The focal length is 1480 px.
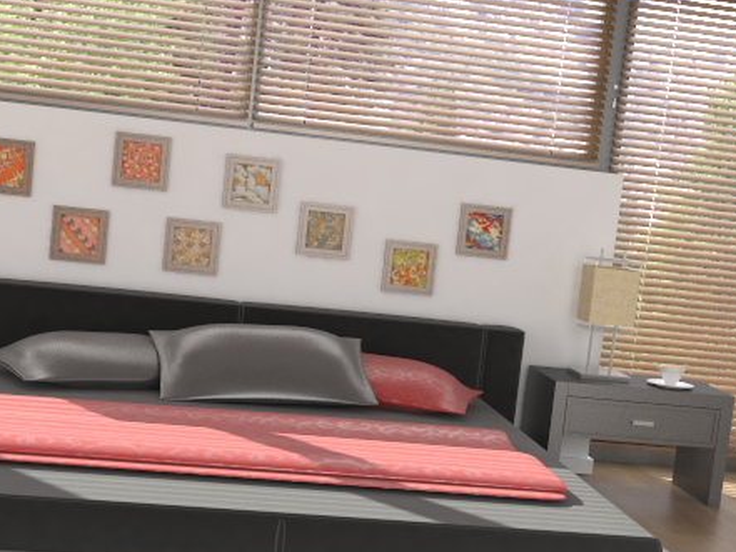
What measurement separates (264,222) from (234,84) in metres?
0.61

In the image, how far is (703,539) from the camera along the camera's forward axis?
4926 millimetres

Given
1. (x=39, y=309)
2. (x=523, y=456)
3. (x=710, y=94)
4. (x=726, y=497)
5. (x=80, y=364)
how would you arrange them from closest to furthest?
(x=523, y=456), (x=80, y=364), (x=39, y=309), (x=726, y=497), (x=710, y=94)

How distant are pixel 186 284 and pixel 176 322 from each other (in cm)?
23

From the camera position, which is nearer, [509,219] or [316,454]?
[316,454]

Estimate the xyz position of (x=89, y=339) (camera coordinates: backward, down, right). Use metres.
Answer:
(-4.92, 0.21, -0.92)

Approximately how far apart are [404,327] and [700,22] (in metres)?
1.82

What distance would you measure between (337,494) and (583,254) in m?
2.43

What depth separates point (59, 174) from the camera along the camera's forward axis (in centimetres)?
549

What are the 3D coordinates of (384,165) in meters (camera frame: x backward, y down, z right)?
(-5.66, -0.42, 0.07)

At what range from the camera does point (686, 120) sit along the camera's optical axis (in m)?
6.16

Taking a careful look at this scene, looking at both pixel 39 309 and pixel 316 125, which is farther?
pixel 316 125

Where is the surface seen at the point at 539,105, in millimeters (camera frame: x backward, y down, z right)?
(-6011, -688, 698)

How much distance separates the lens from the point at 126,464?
11.9 ft

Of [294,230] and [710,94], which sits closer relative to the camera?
[294,230]

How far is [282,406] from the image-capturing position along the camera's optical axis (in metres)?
4.86

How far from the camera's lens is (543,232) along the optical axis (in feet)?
18.9

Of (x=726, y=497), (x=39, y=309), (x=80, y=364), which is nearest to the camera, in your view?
(x=80, y=364)

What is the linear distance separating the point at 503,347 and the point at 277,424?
1481 millimetres

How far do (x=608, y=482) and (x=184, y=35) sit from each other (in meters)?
2.39

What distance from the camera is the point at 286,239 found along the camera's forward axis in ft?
18.5

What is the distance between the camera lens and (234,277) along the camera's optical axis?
562cm

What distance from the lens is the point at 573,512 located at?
3.70 metres
